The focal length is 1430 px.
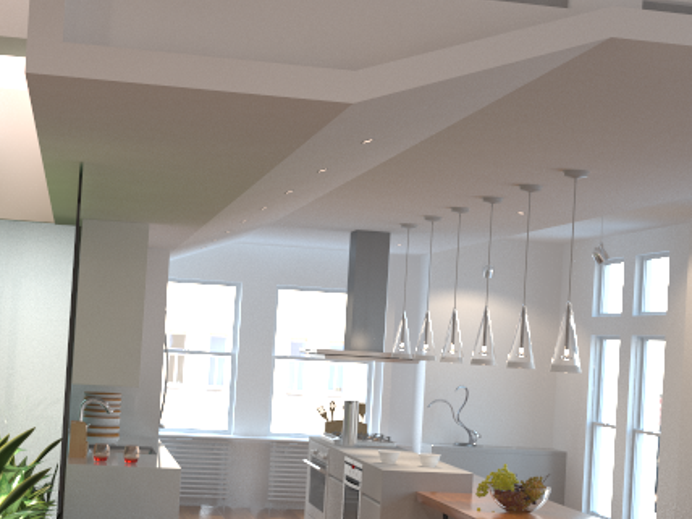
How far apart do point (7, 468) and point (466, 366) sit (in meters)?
6.90

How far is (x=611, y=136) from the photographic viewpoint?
5.89 meters

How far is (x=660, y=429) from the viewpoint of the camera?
11.3 metres

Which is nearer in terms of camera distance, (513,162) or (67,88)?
(67,88)

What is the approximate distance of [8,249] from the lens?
9.13m

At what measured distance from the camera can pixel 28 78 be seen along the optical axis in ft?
12.7

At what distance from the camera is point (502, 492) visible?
26.6 ft

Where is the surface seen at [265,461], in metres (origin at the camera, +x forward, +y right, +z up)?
(13.79, -0.77, -1.95)

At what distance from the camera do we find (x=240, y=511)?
13360mm

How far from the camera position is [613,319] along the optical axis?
12.4 meters

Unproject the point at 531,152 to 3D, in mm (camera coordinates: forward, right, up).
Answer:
(6502, 840, 483)

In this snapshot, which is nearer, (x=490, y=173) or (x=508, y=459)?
(x=490, y=173)

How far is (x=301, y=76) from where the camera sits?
3924 mm

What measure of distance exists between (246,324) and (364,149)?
8.08 metres

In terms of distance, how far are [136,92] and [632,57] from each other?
1497 mm

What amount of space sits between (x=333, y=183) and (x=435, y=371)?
5.98 m

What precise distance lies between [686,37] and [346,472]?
6.51 meters

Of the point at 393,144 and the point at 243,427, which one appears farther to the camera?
the point at 243,427

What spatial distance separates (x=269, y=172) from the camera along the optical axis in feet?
18.6

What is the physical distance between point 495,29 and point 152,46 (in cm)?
99

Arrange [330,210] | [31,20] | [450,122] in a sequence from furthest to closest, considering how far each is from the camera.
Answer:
[330,210] → [450,122] → [31,20]

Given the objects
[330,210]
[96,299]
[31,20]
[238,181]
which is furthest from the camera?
[330,210]

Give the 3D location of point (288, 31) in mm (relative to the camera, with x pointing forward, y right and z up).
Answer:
(4056, -161, 640)
